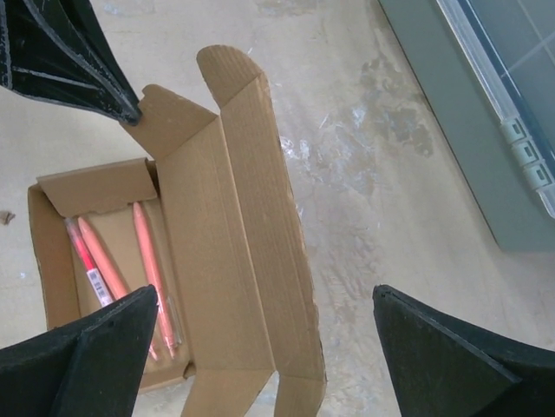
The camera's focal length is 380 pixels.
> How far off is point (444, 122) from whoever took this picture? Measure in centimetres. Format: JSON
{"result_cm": 40.1}
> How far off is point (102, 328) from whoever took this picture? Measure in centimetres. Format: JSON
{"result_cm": 9.5}
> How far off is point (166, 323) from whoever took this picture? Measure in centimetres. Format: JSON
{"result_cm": 33.4}
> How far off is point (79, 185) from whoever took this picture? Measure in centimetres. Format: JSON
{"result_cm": 31.3}
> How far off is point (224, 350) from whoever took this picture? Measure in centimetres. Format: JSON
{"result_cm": 26.0}
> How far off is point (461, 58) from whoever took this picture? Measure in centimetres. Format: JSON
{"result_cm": 33.4}
